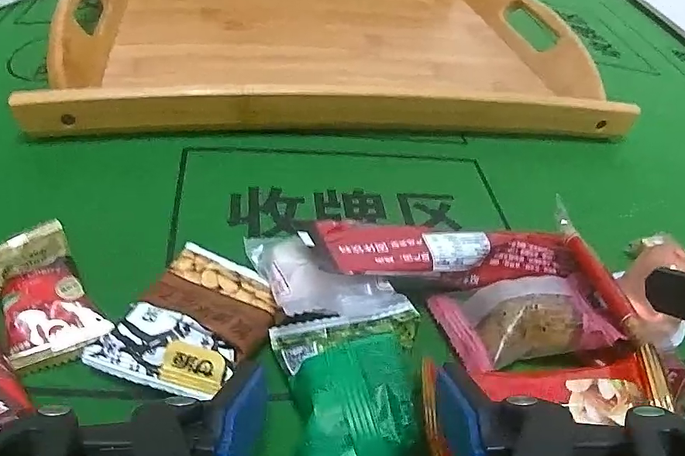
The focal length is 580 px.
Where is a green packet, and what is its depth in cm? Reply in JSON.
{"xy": [353, 388], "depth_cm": 17.0}
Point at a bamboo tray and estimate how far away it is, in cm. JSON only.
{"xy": [194, 42], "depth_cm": 35.5}
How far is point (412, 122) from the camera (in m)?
0.321
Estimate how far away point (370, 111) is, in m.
0.310
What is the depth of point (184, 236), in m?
0.240
